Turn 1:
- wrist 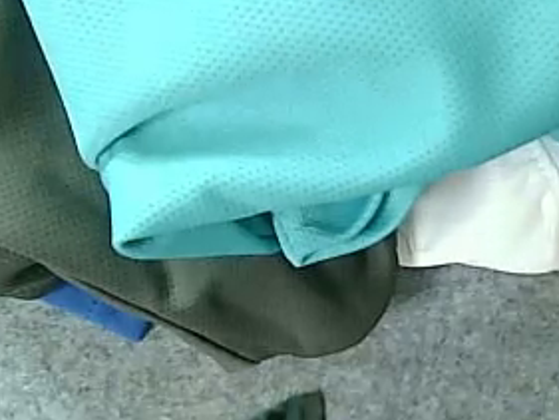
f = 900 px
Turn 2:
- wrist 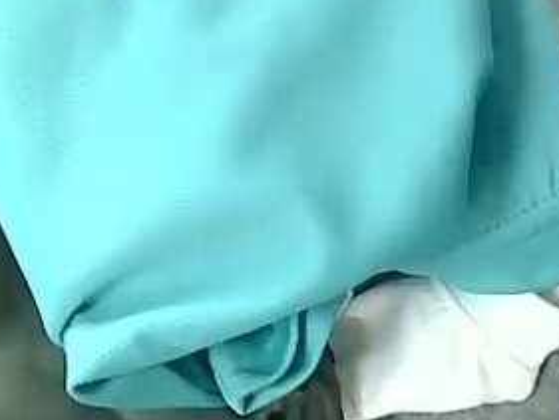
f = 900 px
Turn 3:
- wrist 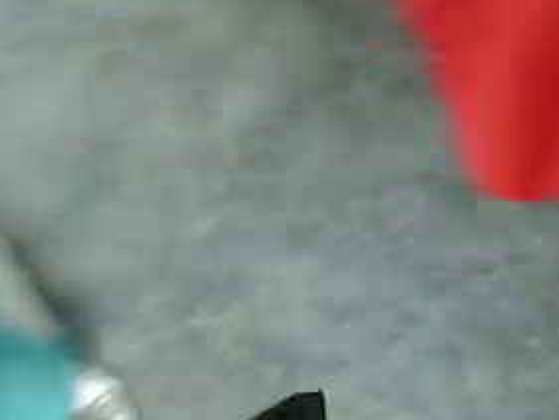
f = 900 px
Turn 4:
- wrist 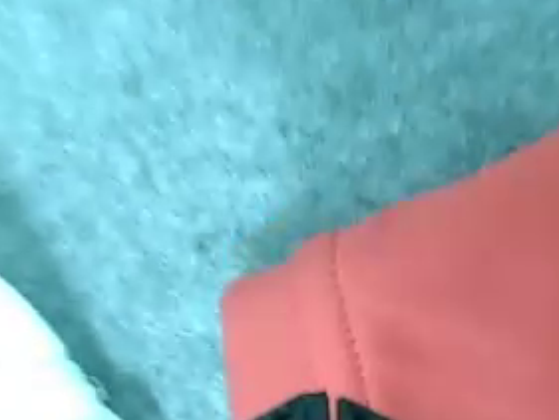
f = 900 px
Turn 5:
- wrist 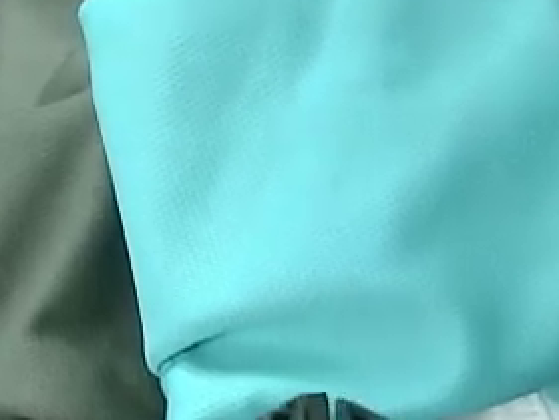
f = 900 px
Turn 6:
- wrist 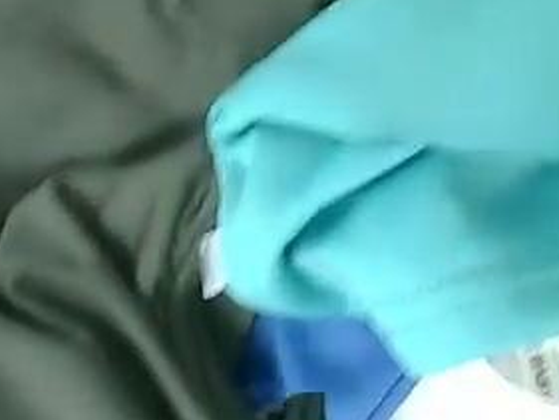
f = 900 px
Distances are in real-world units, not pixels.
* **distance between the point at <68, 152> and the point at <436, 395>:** 11.0 cm
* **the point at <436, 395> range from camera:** 22.0 cm
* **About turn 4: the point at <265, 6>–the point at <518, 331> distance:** 8.1 cm
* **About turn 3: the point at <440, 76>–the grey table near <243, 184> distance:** 5.7 cm
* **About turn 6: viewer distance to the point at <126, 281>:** 21.3 cm
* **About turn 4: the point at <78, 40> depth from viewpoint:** 18.9 cm
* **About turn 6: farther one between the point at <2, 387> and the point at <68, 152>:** the point at <68, 152>
